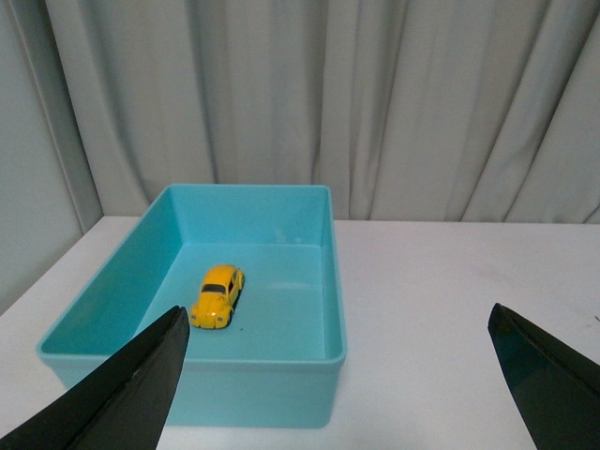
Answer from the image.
> Can you tell how far the turquoise bin at pixel (x=332, y=271) is from the camera? Measure in cm.
37.2
> Depth estimate for the yellow beetle toy at pixel (x=217, y=294), please. Measure in cm.
42.1
> Depth estimate for point (x=352, y=112), please. Measure in cm.
55.5
> Find the depth of point (x=309, y=141). Measure in cm.
57.5
